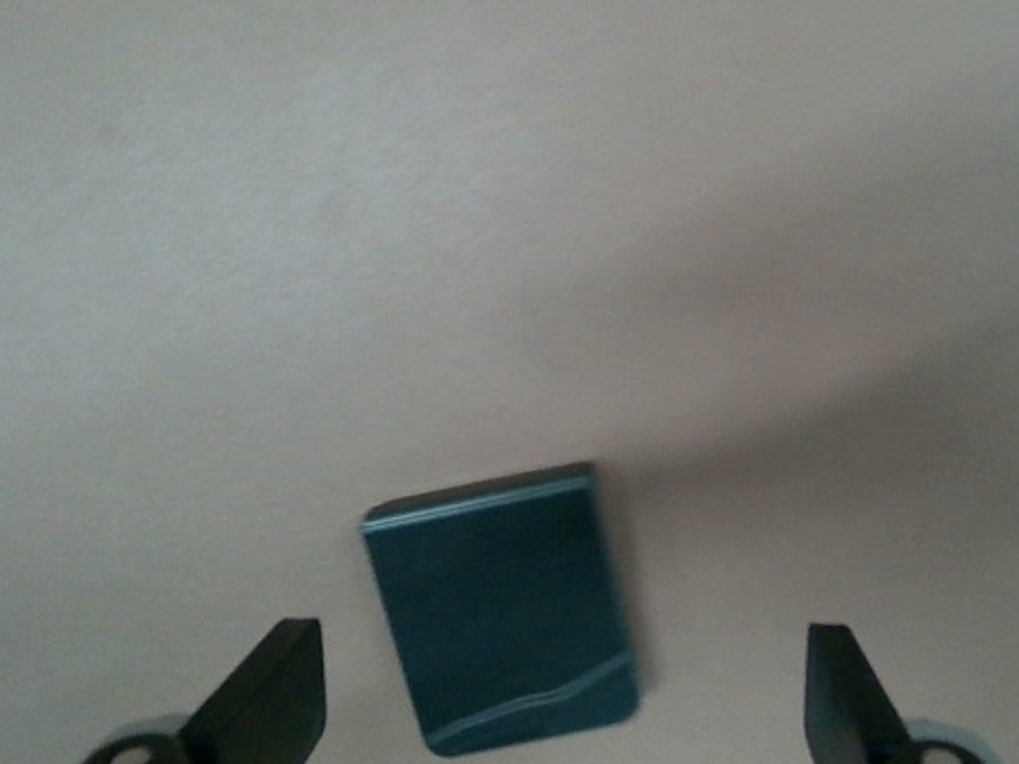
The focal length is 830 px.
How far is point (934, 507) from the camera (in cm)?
26.4
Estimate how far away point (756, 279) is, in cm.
25.3
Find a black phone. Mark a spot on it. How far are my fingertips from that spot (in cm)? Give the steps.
Where the fingertips would meet: at (572, 645), depth ≈ 16.4 cm
Black phone: at (503, 609), depth ≈ 25.5 cm
Forward = object depth - fingertip depth = 25.5 - 16.4 = 9.1 cm
Right of the fingertips ≈ -2.7 cm
Down from the fingertips ≈ 2.2 cm
Total distance = √(forward² + right² + down²) = √(9.1² + (-2.7)² + 2.2²) = 9.7 cm
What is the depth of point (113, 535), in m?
0.266
